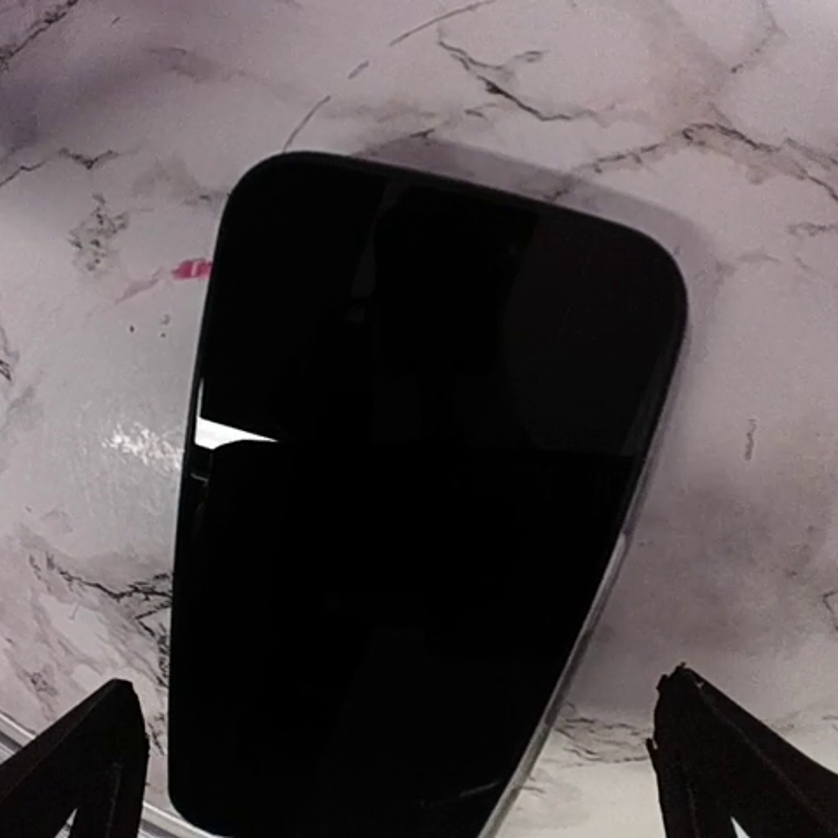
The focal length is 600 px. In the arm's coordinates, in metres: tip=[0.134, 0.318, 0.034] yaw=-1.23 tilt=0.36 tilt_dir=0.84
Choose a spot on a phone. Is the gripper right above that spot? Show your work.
Phone: pixel (435, 358)
Where the gripper would land: (409, 696)
Offset right in the picture: about 0.005 m
Offset up in the picture: about 0.060 m
Picture right, in the arm's axes = (cos(yaw), sin(yaw)) = (cos(-1.23), sin(-1.23)) = (0.334, -0.942)
Picture up, in the arm's axes = (-sin(yaw), cos(yaw)) = (0.942, 0.334)
Move = offset right * picture right + offset up * picture up = 0.005 * (0.334, -0.942) + 0.060 * (0.942, 0.334) = (0.058, 0.015) m
Goal = tip + move = (0.134, 0.318) + (0.058, 0.015) = (0.192, 0.333) m
Distance to move = sqrt(0.058^2 + 0.015^2) = 0.060 m
Lined up (within 0.02 m)? 0.060 >= 0.02, so no
